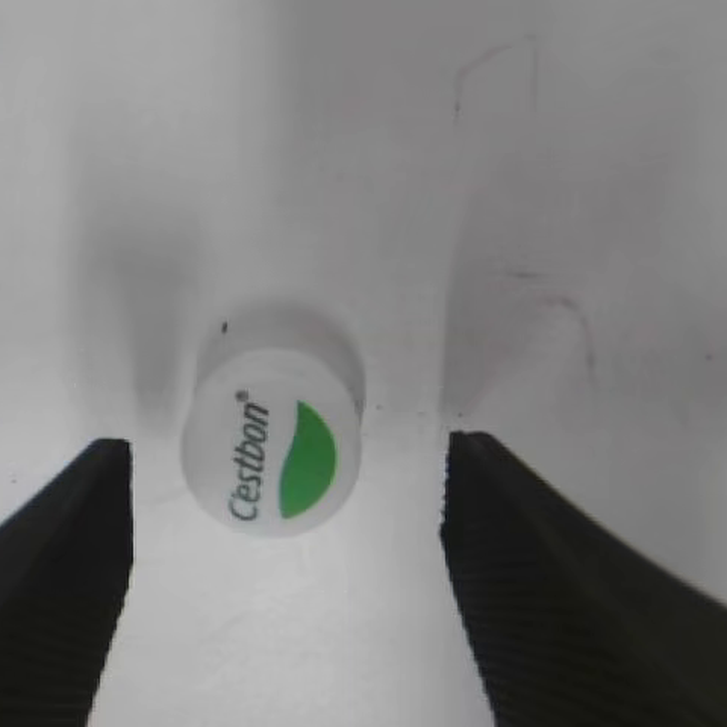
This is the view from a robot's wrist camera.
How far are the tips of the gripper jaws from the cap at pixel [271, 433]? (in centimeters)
About 1.0 cm.

